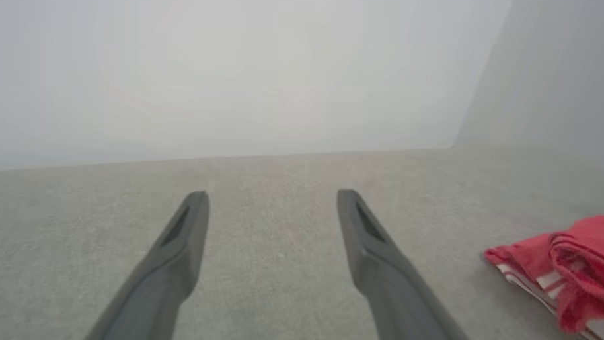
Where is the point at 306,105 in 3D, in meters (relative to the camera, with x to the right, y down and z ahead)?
(0.007, -0.117, 0.579)

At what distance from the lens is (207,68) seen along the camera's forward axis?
1.561 feet

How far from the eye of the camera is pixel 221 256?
9.20 inches

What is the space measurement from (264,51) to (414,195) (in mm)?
318

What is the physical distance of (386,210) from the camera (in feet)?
0.981

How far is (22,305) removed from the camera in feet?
0.610

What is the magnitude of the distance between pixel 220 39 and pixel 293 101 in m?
0.165

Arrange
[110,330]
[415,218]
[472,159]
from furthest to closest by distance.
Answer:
[472,159]
[415,218]
[110,330]

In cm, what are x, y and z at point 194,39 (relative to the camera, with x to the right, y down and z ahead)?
(-15.7, -19.0, 44.6)

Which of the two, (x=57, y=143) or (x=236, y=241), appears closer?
(x=236, y=241)

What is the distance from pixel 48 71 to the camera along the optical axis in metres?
0.395

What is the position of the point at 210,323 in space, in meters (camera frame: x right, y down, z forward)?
(-0.055, 0.090, 0.193)

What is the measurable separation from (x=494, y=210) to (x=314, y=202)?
6.87 inches

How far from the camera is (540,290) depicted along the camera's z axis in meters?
0.230

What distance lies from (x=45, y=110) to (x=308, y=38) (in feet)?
1.324

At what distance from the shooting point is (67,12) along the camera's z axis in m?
0.369

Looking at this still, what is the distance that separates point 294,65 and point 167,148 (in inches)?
9.91

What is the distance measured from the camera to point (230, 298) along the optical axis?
0.207 m

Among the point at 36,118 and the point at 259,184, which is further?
the point at 36,118

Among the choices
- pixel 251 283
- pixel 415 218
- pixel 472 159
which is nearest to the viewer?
pixel 251 283

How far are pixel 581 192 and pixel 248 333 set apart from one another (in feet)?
1.308

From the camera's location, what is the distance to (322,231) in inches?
10.48

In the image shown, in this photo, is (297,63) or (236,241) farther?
(297,63)
